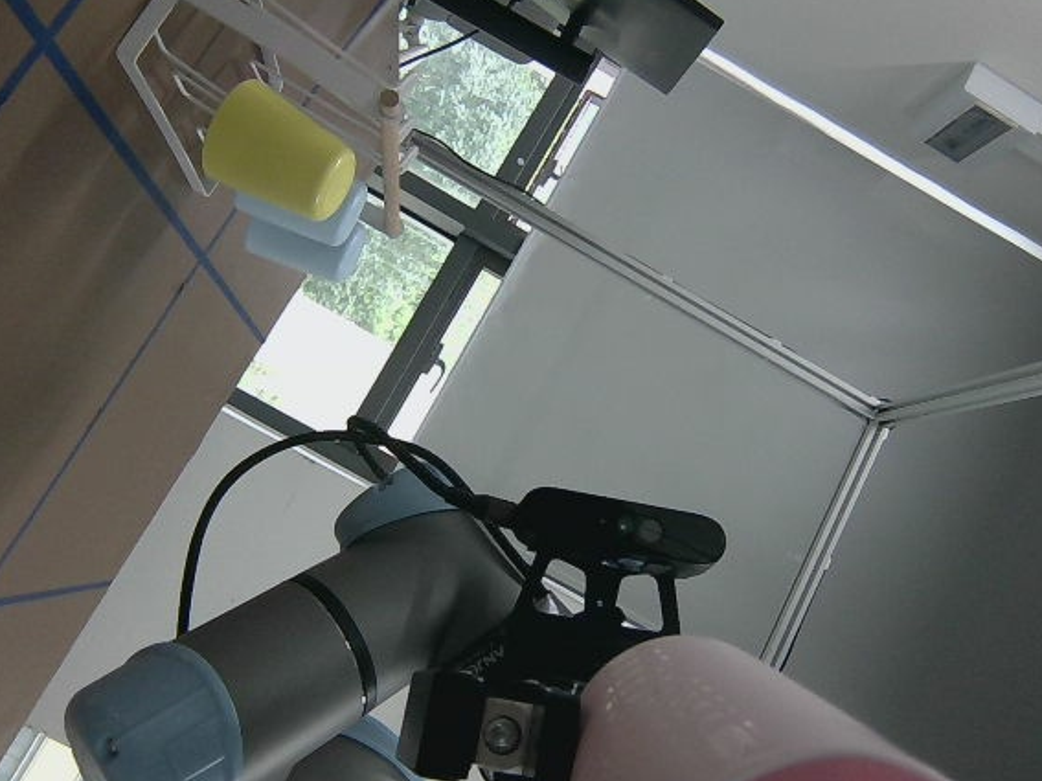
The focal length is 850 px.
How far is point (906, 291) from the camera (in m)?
2.872
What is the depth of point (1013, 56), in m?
2.223
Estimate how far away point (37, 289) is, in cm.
61.9
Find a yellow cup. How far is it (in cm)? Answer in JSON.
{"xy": [267, 149], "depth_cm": 56.7}
